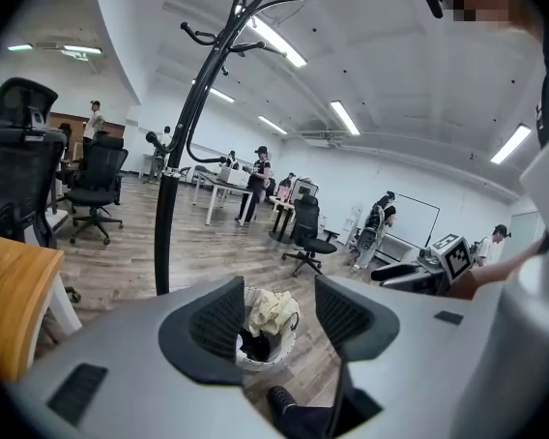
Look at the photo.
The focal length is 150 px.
depth to the spot at pixel [324, 144] ... 4.4 m
nearer to lens (the spot at pixel [149, 176] / the spot at pixel [396, 159]) ... The spot at pixel [396, 159]
the spot at pixel [249, 207] to the spot at pixel [396, 159] straight line ... 3.9 m
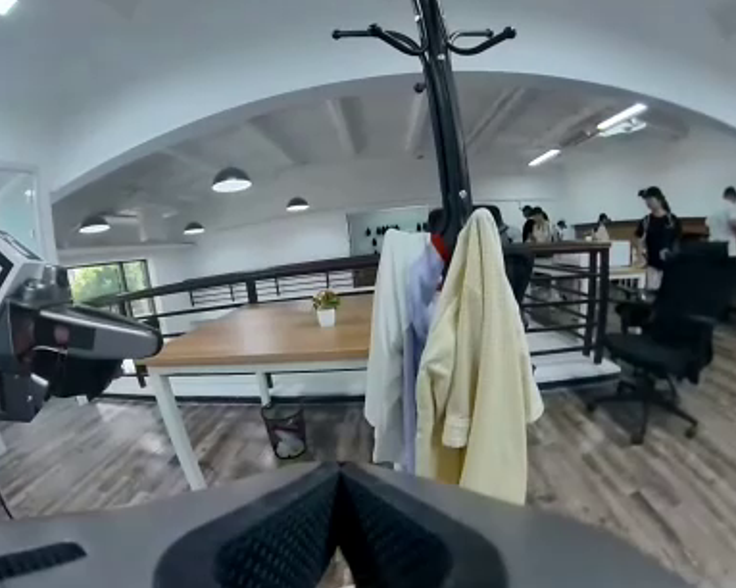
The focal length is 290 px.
depth to the spot at pixel [268, 245] ... 7.0 m
nearer to lens (the spot at pixel [246, 225] / the spot at pixel [237, 173]) ... The spot at pixel [237, 173]
the spot at pixel [193, 406] to the spot at pixel [237, 173] straight line ... 2.9 m
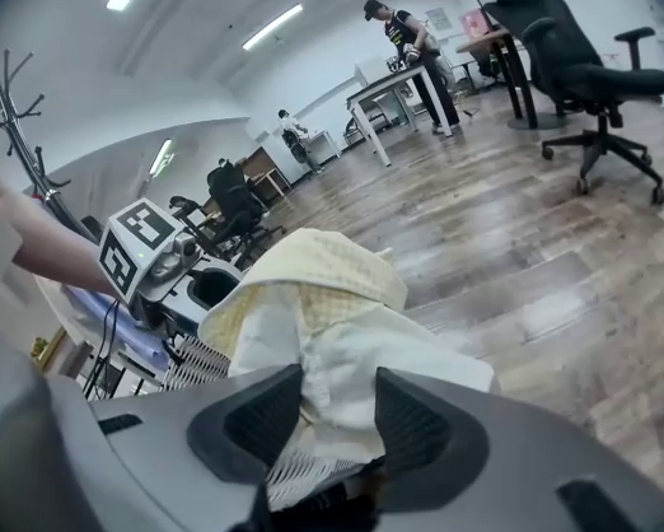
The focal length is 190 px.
depth to the spot at pixel [495, 169] ... 0.8 m
nearer to lens (the spot at pixel [453, 273] / the spot at pixel [199, 299]) ... The spot at pixel [199, 299]
the spot at pixel [411, 178] to the spot at pixel [467, 189] straight line ... 0.5 m
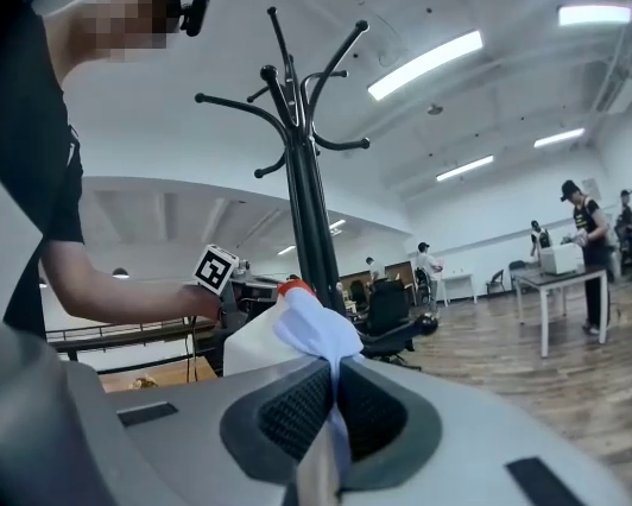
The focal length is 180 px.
depth to the spot at pixel [462, 190] ... 3.6 m
nearer to lens (the spot at pixel [229, 149] / the spot at pixel [393, 209]) ... The spot at pixel [229, 149]
the spot at pixel [406, 278] to the spot at pixel [229, 149] straight line ... 5.1 m
